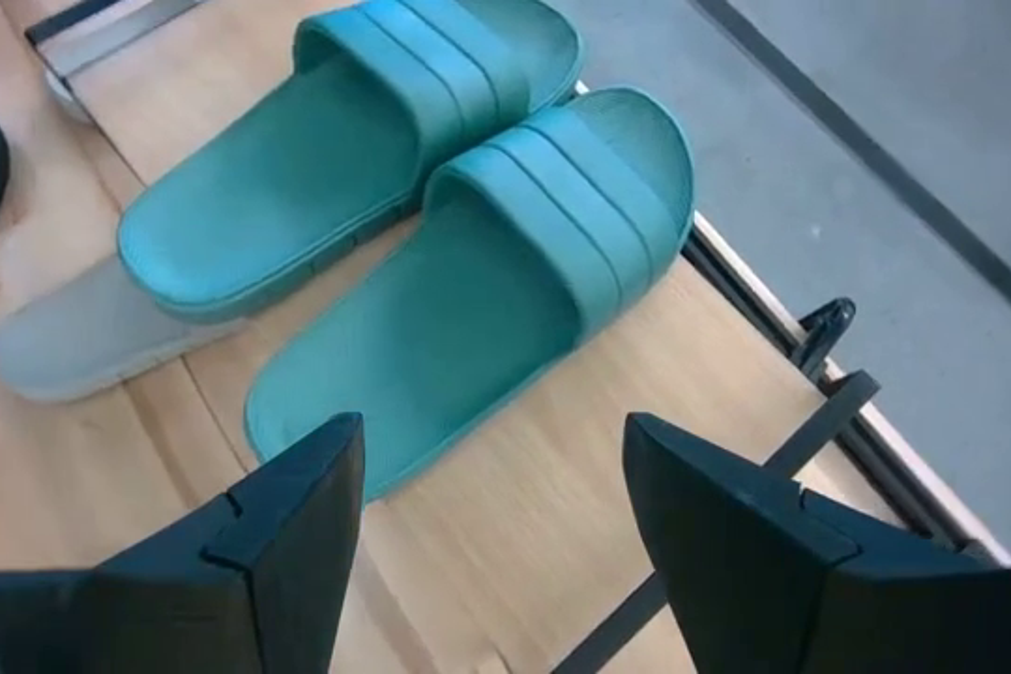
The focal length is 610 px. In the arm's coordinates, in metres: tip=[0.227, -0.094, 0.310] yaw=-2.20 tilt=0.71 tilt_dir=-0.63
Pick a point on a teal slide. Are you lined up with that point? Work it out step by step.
Teal slide: pixel (543, 244)
Where the gripper would land if lowered straight down: (476, 515)
Offset right in the image ≈ 0.026 m
Offset up in the image ≈ 0.100 m
Image right, in the arm's axes = (cos(yaw), sin(yaw)) = (cos(-2.20), sin(-2.20)) = (-0.589, -0.808)
Image up, in the arm's axes = (-sin(yaw), cos(yaw)) = (0.808, -0.589)
Move = offset right · image right + offset up · image up = 0.026 · (-0.589, -0.808) + 0.100 · (0.808, -0.589) = (0.065, -0.080) m
Goal = tip + move = (0.227, -0.094) + (0.065, -0.080) = (0.292, -0.174) m
Length of the move = √(0.065² + (-0.080)²) = 0.103 m
Lined up (within 0.02 m)? 0.103 ≥ 0.02, so no
